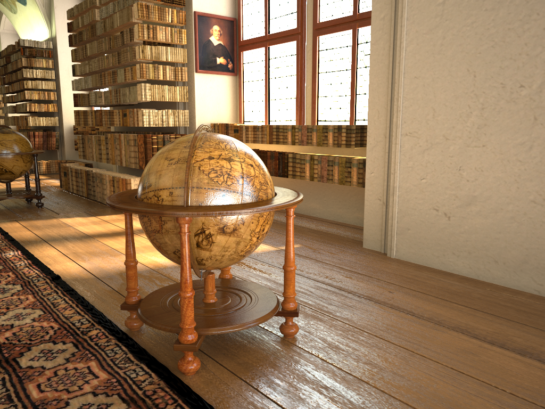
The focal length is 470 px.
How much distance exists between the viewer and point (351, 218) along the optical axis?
6.94 m

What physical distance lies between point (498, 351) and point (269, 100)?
19.5 feet

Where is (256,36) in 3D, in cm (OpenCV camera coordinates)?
(-28, -305, 813)

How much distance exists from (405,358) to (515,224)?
1927mm

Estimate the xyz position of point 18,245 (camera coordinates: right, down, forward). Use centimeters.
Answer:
(-302, 37, 563)

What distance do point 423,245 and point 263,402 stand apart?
2.97 meters

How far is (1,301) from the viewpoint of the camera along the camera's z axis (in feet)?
12.6

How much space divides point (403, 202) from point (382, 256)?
0.66 metres

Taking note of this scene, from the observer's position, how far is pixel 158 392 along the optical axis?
8.28 ft

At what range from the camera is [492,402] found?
2.49 m

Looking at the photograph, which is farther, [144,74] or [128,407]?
[144,74]

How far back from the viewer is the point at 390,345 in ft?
10.3

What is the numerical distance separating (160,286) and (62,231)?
2891 millimetres

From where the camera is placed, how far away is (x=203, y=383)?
2.66 metres

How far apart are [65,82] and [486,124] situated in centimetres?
1321

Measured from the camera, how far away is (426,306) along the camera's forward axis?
3.80 m

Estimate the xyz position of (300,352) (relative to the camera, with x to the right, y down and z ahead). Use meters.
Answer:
(0.18, 0.89, 3.03)

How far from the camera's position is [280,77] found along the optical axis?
25.5 ft

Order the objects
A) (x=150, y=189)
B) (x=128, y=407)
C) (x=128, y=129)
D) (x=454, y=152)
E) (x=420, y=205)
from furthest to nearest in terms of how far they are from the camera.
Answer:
(x=128, y=129), (x=420, y=205), (x=454, y=152), (x=150, y=189), (x=128, y=407)

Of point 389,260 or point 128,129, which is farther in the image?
point 128,129

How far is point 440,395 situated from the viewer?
2.55m

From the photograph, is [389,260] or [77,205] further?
[77,205]

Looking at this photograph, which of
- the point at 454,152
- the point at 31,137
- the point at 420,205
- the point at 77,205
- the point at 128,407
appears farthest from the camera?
the point at 31,137
